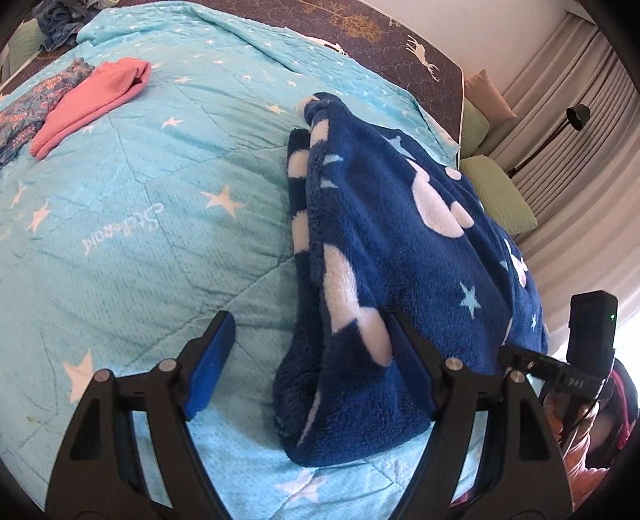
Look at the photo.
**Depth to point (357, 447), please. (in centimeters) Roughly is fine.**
8 centimeters

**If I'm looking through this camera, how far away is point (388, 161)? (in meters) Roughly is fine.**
0.16 meters

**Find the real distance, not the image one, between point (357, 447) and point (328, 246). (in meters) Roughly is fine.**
0.09 meters

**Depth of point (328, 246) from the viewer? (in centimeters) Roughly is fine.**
11 centimeters

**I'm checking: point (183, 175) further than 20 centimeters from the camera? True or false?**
false

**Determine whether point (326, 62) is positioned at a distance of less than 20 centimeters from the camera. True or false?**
false

